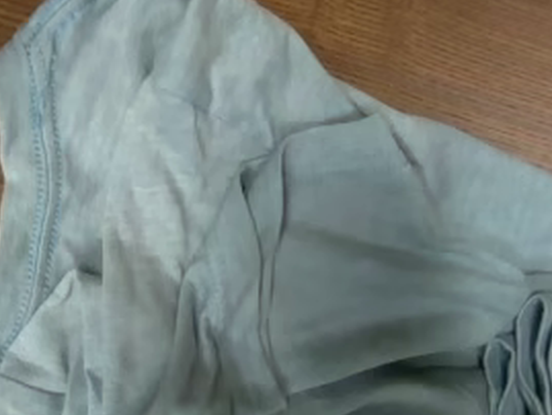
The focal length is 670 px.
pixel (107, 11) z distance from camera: 23.1 centimetres
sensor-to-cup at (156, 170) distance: Not in this picture
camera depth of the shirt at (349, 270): 28.7 centimetres
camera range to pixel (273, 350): 27.6 centimetres
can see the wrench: No
